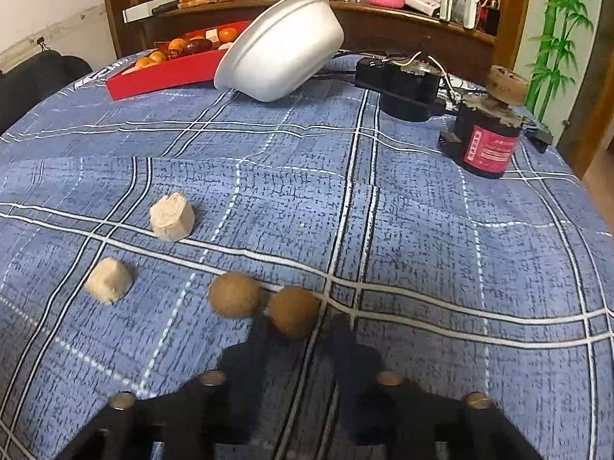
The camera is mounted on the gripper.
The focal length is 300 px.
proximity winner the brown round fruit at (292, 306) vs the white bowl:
The brown round fruit.
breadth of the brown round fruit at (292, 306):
2.1cm.
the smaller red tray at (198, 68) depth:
28.1cm.
